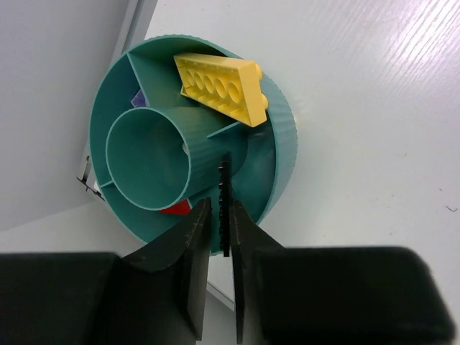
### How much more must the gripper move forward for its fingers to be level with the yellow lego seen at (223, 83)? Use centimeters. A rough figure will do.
6 cm

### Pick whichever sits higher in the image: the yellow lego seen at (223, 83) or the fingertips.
the yellow lego seen at (223, 83)

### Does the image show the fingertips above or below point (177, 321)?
above

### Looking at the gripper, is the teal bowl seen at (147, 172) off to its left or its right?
left

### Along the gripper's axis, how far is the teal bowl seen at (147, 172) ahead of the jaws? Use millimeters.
52 mm

